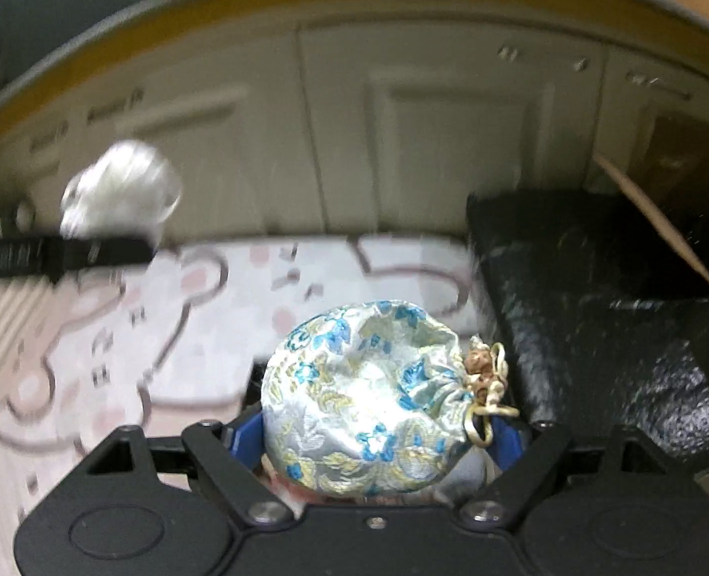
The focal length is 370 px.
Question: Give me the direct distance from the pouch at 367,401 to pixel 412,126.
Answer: About 365 millimetres.

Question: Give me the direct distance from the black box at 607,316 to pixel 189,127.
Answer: About 504 millimetres.

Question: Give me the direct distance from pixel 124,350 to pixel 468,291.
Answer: About 426 millimetres.

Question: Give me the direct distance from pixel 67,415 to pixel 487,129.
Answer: About 598 millimetres.

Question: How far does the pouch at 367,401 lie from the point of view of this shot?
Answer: I'd estimate 112 millimetres.

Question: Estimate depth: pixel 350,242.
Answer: Maybe 495 millimetres.

